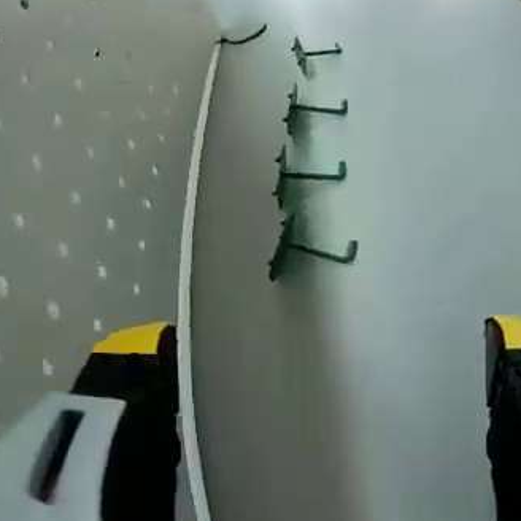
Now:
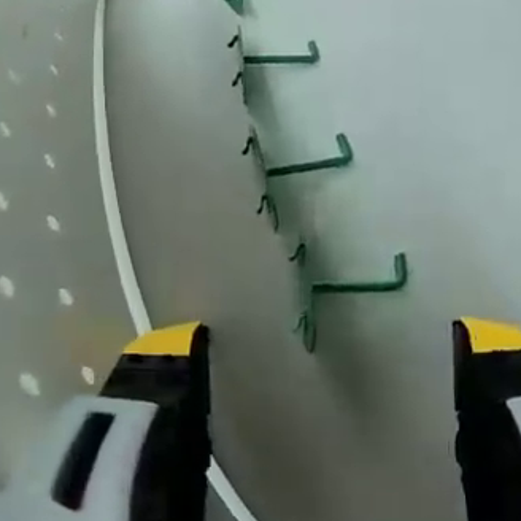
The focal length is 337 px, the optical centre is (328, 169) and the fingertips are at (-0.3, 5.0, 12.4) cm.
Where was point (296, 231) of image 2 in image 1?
[291, 211]
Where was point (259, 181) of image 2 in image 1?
[280, 180]
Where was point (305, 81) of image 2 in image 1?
[331, 126]
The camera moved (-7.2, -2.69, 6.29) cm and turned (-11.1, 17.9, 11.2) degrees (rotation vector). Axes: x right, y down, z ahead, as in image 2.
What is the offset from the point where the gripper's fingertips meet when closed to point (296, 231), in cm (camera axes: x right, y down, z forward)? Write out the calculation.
Same point in image 1: (291, 211)
Lens distortion: small
Corrected for the turn = (291, 211) rotated by (11.1, -17.9, -11.2) degrees = (181, 164)
Parallax in x = 181 - 296 = -115 px
Pixels from centre = 181 - 328 = -147 px
Depth = (focal length · move right - pixels from centre · move ahead) / parallax = (337 · (-7.2) - (-147) · 6.29) / (-115) = (-2426.4 - (-924.63)) / (-115) = -1501.77 / (-115) = 13.1 cm
Right of the camera = (x - centre x) · depth / focal length = (296 - 328) · 13.1 / 337 = -1.2 cm
Down from the camera = (y - centre y) · depth / focal length = (231 - 169) · 13.1 / 337 = 2.4 cm
From the fingertips = (right, down, depth) - fingertips = (-1.2, 2.4, 13.1) - (-0.3, 5.0, 12.4) = (-0.9, -2.6, 0.7) cm
Would the fingertips close on that exact spot? no
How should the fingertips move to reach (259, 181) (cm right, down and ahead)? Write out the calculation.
Same point in image 1: (280, 180)
Lens distortion: small
Corrected for the turn = (280, 180) rotated by (11.1, -17.9, -11.2) degrees = (160, 133)
Parallax in x = 160 - 259 = -99 px
Pixels from centre = 160 - 328 = -168 px
Depth = (focal length · move right - pixels from centre · move ahead) / parallax = (337 · (-7.2) - (-168) · 6.29) / (-99) = (-2426.4 - (-1056.72)) / (-99) = -1369.68 / (-99) = 13.8 cm
Right of the camera = (x - centre x) · depth / focal length = (259 - 328) · 13.8 / 337 = -2.8 cm
Down from the camera = (y - centre y) · depth / focal length = (181 - 169) · 13.8 / 337 = 0.5 cm
From the fingertips = (right, down, depth) - fingertips = (-2.8, 0.5, 13.8) - (-0.3, 5.0, 12.4) = (-2.5, -4.5, 1.4) cm
Would the fingertips close on that exact spot? no
